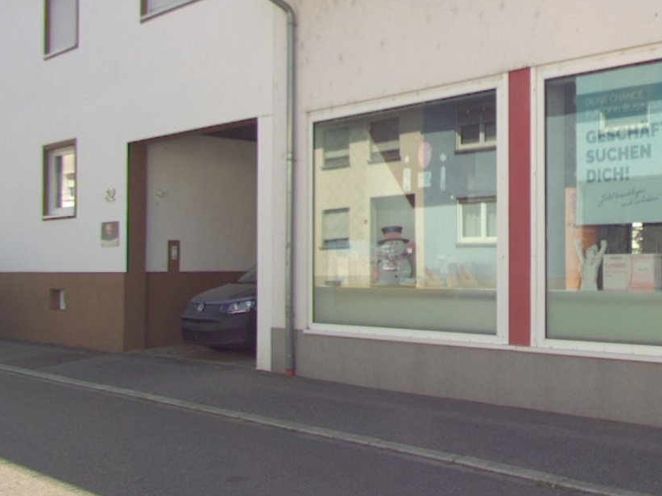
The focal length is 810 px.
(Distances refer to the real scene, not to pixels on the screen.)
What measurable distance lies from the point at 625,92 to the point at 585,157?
2.30 ft

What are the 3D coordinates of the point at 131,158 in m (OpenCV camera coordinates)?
(-3.18, -1.44, 14.25)

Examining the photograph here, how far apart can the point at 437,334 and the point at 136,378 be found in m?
4.85

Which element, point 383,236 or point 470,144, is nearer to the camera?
point 383,236

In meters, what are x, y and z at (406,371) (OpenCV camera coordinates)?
(0.85, 1.33, 8.96)

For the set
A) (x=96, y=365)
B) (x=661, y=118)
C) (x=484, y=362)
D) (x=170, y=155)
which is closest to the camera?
(x=661, y=118)

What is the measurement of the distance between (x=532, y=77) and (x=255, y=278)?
7258 millimetres

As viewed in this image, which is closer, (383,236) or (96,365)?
(383,236)

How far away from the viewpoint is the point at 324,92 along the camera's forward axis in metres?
10.3

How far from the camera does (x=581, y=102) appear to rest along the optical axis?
740cm

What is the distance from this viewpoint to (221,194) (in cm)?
1535

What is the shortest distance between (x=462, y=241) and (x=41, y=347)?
32.9 feet

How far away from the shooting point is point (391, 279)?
9.73m

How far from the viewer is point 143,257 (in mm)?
14339

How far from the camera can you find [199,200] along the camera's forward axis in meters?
15.1

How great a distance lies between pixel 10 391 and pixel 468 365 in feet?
20.7

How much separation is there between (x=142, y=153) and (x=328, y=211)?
4.79 m

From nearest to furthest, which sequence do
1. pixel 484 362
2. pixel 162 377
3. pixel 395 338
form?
pixel 484 362
pixel 395 338
pixel 162 377

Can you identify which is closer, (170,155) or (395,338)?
(395,338)

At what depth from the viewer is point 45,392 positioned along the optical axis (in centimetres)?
1121

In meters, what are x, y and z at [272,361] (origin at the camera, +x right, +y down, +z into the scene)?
(-0.71, 1.44, 10.95)

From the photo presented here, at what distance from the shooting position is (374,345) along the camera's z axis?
9438mm

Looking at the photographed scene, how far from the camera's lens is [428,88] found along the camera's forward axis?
29.2 ft
